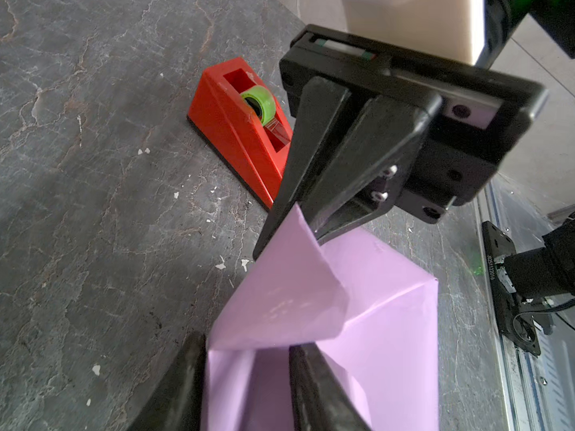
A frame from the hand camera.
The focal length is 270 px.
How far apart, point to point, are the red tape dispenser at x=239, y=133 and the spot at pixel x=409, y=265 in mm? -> It's about 181 millimeters.
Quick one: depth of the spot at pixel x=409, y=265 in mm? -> 151 millimeters from the camera.
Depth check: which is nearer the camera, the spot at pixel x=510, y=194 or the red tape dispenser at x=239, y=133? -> Should be the red tape dispenser at x=239, y=133.
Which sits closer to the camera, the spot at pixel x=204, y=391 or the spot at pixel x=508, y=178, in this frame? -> That would be the spot at pixel x=204, y=391.
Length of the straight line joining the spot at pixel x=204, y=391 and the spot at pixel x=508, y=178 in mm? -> It's about 861 millimeters.
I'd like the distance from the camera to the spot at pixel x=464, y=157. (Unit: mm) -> Roughly 116 millimeters.
